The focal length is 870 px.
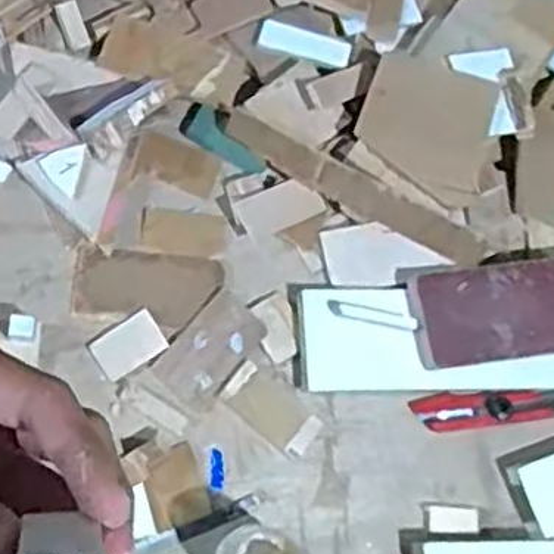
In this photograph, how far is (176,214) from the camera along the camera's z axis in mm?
850

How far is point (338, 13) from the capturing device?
0.919m

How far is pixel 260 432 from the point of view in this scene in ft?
2.663

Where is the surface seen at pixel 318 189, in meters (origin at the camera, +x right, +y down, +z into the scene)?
(0.039, -0.087, 0.868)

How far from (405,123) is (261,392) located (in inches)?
11.71

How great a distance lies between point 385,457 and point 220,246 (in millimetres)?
248

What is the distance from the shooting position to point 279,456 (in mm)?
811

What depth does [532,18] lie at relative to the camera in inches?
36.60

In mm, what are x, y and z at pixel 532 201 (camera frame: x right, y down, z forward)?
(259, -80, 944)

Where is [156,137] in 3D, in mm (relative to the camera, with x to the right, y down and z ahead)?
(-120, -139, 856)

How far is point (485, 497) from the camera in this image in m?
0.847

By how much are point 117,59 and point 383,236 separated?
0.319 meters

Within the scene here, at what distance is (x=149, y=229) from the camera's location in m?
0.837

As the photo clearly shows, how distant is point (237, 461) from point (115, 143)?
0.311 m

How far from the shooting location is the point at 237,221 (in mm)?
856

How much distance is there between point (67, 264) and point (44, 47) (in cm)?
22.5

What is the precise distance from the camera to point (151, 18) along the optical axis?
884mm
